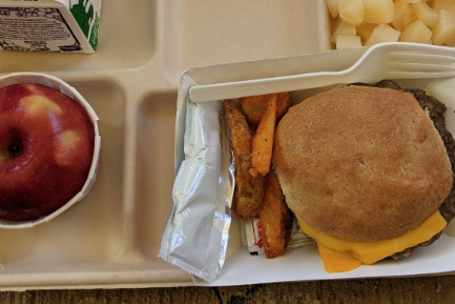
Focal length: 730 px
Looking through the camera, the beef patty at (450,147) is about 40 centimeters away.
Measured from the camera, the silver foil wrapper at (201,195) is 39 centimeters away.
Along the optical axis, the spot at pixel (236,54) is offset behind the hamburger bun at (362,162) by 8 centimeters.
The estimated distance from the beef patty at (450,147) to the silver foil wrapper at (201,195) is 14 centimeters.
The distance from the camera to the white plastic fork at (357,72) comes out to 40 centimeters.
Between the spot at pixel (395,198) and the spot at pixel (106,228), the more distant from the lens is the spot at pixel (106,228).
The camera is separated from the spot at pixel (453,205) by 39 centimeters.
